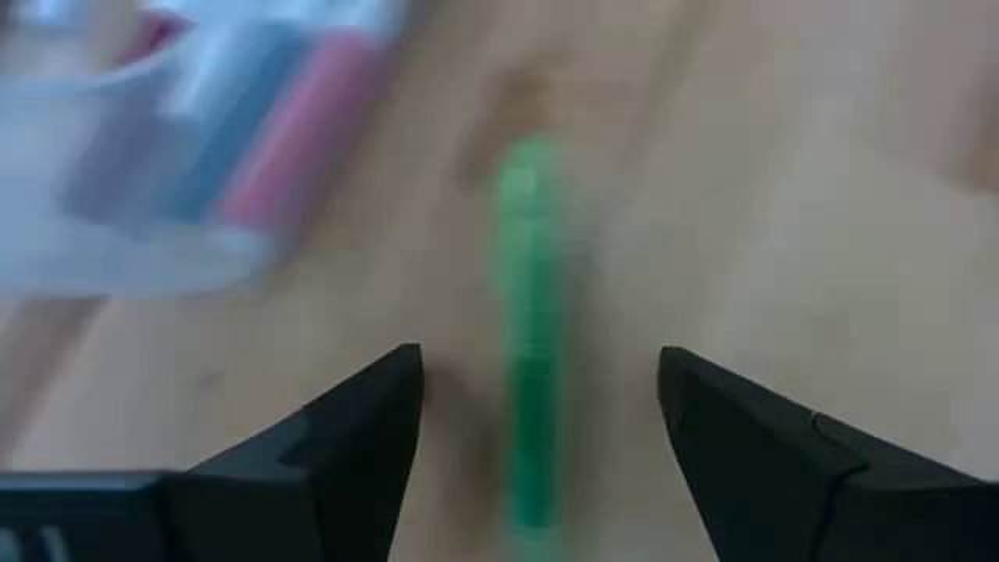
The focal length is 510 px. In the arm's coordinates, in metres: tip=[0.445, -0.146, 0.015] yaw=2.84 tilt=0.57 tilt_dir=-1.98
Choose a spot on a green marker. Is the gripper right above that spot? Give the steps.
Green marker: pixel (531, 313)
Going straight down, the gripper lands at: (550, 374)
Gap right in the image ≈ -0.004 m
Gap up in the image ≈ 0.013 m
Image right, in the arm's axes = (cos(yaw), sin(yaw)) = (cos(2.84), sin(2.84)) = (-0.955, 0.297)
Image up, in the arm's axes = (-sin(yaw), cos(yaw)) = (-0.297, -0.955)
Move = gap right · image right + gap up · image up = -0.004 · (-0.955, 0.297) + 0.013 · (-0.297, -0.955) = (0.000, -0.014) m
Goal = tip + move = (0.445, -0.146) + (0.000, -0.014) = (0.445, -0.160) m
Length of the move = √(0.000² + (-0.014)²) = 0.014 m
Lined up (within 0.02 m)? 0.014 < 0.02, so yes
